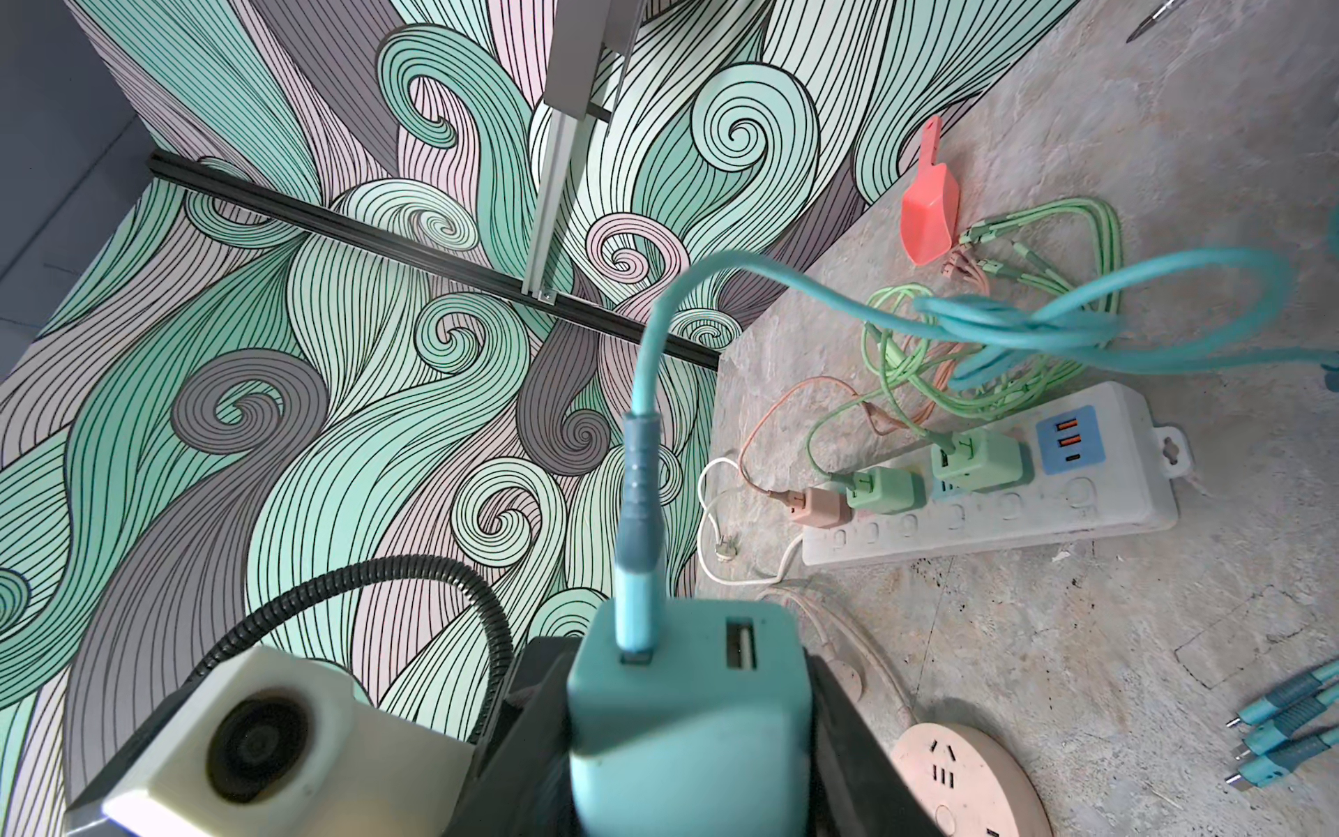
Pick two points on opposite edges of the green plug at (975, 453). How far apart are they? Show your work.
Actual size ≈ 4.0 cm
Opposite edges: (970, 429), (983, 489)
Size in the image = √((983 - 970)² + (489 - 429)²) = 61 px
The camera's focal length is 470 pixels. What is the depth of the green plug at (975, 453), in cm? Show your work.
Distance = focal length × actual size / size in the image = 470 × 4.0 / 61 = 30.8 cm
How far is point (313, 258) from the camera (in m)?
0.763
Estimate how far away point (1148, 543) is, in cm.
26.4
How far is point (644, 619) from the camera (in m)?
0.076
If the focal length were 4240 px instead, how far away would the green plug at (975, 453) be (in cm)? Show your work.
Distance = focal length × actual size / size in the image = 4240 × 4.0 / 61 = 278.0 cm
